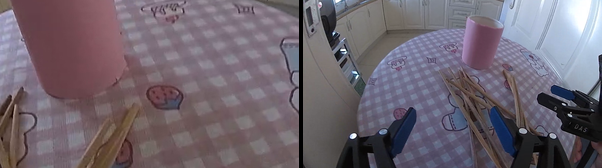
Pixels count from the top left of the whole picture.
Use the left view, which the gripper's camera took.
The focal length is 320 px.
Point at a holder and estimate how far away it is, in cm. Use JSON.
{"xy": [70, 28], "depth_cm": 21.8}
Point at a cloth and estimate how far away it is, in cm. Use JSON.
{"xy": [239, 147], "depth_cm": 19.9}
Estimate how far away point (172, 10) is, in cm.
34.7
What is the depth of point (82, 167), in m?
0.186
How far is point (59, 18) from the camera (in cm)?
21.2
